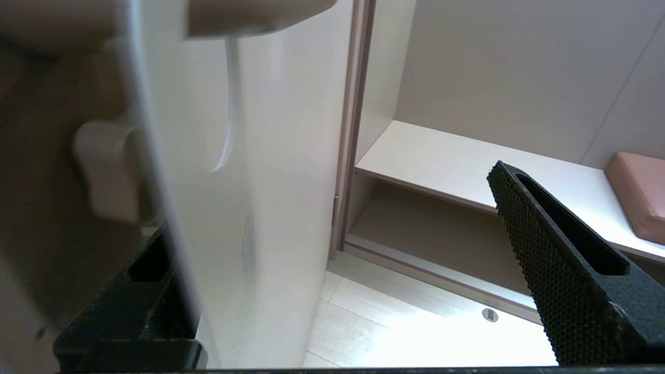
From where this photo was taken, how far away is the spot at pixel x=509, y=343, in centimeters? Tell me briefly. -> Estimated at 105.3 cm.
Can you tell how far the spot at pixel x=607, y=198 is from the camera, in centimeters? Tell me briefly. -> Approximately 99.4 cm.
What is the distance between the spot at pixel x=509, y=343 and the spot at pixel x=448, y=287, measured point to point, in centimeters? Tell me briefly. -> Roughly 24.3 cm.
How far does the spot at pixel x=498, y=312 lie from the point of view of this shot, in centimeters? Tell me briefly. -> It's about 113.4 cm away.
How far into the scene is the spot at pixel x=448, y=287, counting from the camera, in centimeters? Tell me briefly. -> Estimated at 118.6 cm.
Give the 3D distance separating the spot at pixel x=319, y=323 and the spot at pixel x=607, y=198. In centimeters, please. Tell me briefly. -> They're about 95.9 cm apart.
